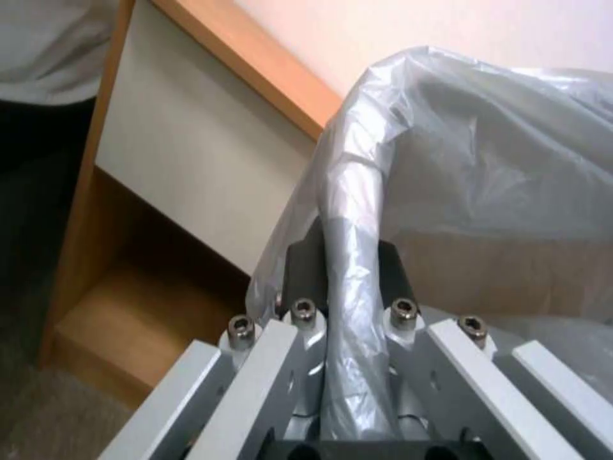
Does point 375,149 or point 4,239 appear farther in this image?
point 4,239

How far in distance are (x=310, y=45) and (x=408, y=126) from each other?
50.8 centimetres

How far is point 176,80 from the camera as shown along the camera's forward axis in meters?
0.299

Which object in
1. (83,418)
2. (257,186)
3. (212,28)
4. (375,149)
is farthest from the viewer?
(83,418)

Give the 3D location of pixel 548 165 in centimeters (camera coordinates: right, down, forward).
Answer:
(11.3, -2.3, 14.5)

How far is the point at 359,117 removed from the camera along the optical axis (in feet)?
0.410

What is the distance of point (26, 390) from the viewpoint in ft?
1.355

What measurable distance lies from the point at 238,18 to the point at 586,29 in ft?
2.060

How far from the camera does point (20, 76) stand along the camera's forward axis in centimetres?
28.6

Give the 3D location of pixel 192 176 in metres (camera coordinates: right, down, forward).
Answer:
(-0.122, -0.043, 0.330)

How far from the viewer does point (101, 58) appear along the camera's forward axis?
15.12 inches

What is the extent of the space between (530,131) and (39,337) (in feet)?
1.992

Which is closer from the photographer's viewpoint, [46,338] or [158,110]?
[158,110]

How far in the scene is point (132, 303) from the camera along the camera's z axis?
0.507m

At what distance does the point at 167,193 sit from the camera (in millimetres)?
338

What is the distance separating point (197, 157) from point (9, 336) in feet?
1.216

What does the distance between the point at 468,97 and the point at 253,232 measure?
0.252m

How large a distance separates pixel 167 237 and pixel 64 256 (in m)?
0.260

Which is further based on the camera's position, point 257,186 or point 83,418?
point 83,418

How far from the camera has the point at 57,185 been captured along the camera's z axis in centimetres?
54.9

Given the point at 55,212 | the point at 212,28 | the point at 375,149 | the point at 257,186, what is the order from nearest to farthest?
1. the point at 375,149
2. the point at 212,28
3. the point at 257,186
4. the point at 55,212

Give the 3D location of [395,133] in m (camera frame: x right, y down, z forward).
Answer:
(0.037, -0.031, 0.132)

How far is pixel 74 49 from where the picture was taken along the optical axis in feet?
1.107
